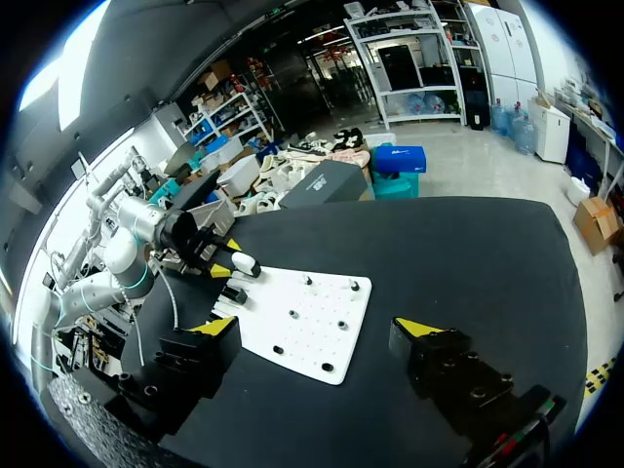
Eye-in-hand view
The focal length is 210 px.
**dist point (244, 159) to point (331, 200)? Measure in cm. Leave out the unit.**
152

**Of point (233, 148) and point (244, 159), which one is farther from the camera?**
point (233, 148)

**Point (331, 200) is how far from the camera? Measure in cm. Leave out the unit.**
75

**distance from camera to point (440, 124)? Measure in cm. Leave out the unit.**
212

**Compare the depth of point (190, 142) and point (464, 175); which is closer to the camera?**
point (464, 175)

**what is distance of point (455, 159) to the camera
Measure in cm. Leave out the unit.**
154

